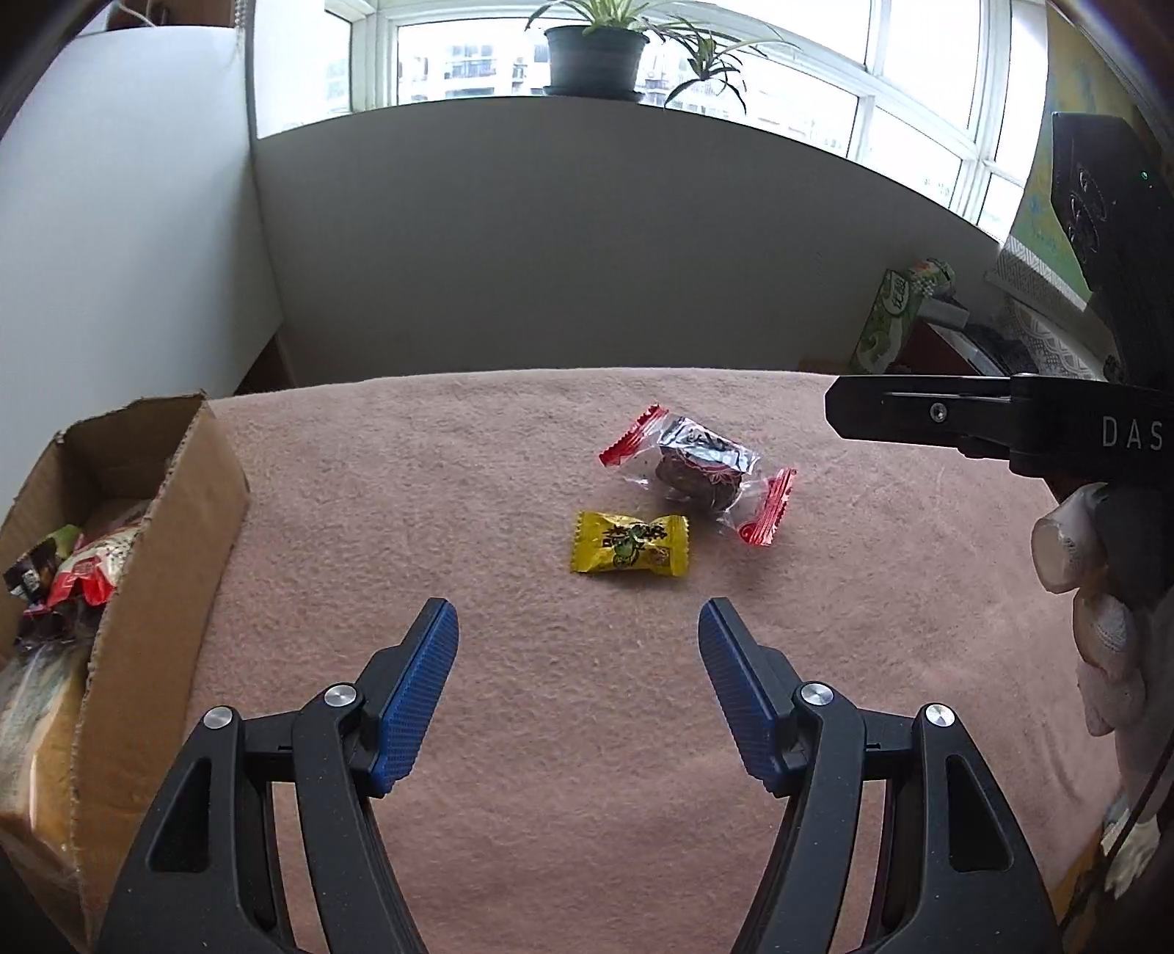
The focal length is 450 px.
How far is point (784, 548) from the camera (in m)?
0.200
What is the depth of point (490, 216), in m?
0.558
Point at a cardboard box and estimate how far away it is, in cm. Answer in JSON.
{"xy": [189, 492], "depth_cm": 13.6}
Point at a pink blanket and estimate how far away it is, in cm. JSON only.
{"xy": [580, 806], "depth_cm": 12.1}
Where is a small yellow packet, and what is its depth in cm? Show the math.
Pixel: (609, 541)
Edges: (574, 541), (687, 546)
Apparent span = sqrt((687 - 574)**2 + (546 - 541)**2) = 113 px
True span ~ 4.8 cm
Depth = focal length * true span / apparent span = 450 * 4.8 / 113 = 19.1 cm
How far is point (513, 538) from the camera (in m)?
0.194
